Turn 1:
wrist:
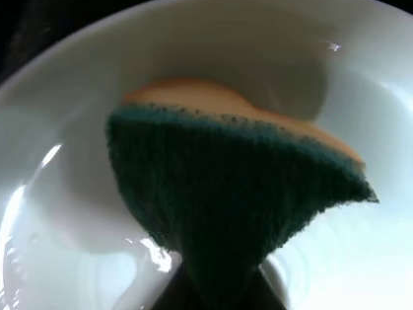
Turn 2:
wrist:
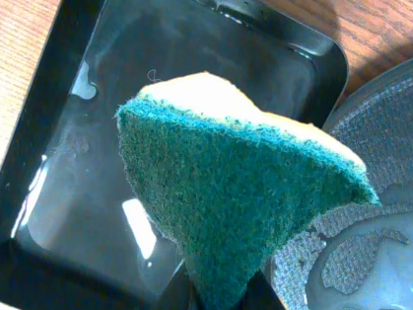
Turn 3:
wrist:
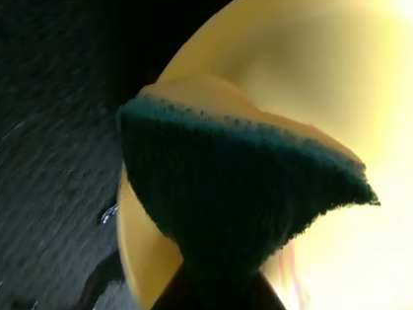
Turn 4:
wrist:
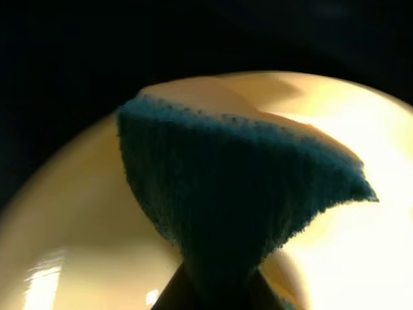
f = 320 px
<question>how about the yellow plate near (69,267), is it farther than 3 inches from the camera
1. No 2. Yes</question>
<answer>2</answer>
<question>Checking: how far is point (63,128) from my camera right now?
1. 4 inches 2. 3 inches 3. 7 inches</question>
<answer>1</answer>
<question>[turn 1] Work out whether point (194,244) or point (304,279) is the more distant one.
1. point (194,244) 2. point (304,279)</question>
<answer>2</answer>
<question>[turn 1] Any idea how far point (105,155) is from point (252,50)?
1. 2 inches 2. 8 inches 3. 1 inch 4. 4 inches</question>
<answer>1</answer>
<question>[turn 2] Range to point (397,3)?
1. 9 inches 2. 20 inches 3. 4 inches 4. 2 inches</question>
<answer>1</answer>
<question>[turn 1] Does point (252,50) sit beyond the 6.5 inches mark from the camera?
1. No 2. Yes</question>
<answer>1</answer>
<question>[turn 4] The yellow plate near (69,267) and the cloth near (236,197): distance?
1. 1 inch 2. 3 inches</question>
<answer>2</answer>
